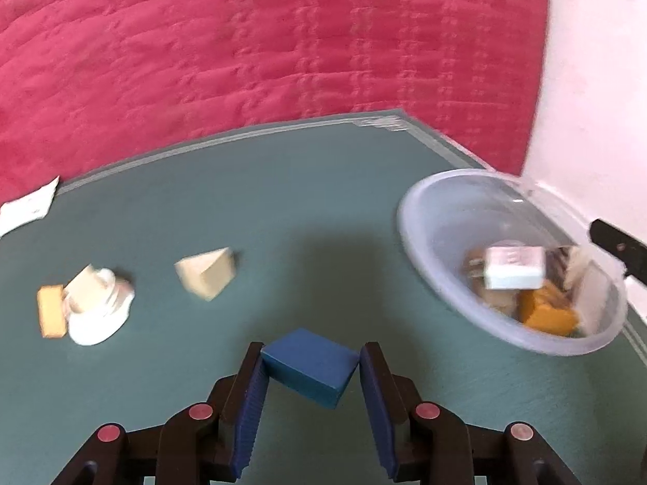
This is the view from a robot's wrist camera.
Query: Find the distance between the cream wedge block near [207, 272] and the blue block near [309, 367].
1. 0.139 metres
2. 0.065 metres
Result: 1.
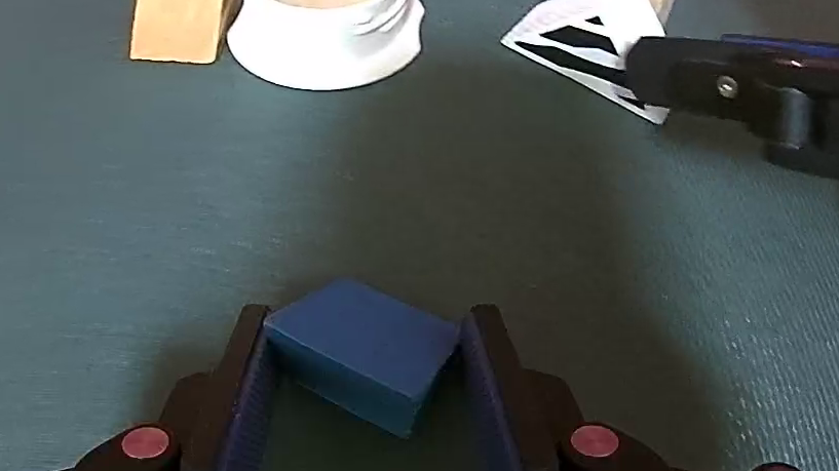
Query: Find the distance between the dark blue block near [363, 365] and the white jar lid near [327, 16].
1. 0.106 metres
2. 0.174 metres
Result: 1.
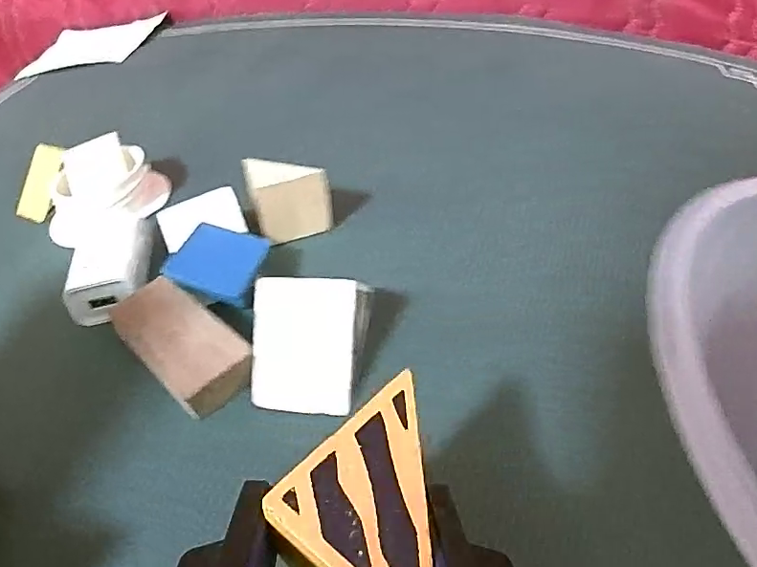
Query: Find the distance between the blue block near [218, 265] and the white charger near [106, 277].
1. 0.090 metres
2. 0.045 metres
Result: 2.
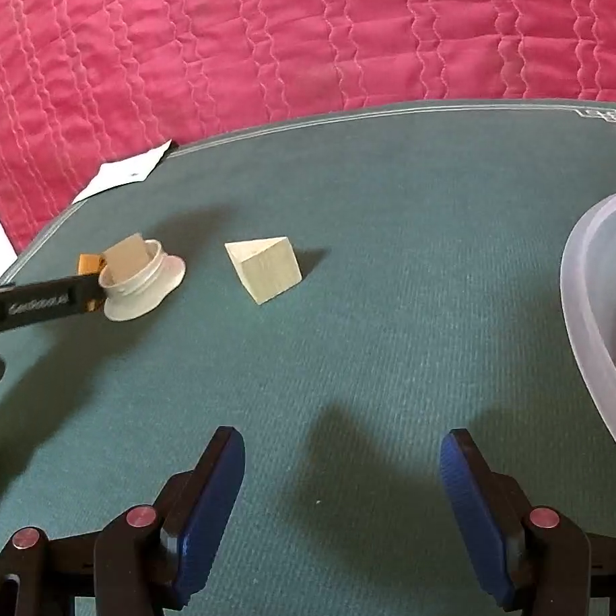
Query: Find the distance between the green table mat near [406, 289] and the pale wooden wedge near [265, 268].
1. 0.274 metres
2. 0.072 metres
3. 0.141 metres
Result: 2.
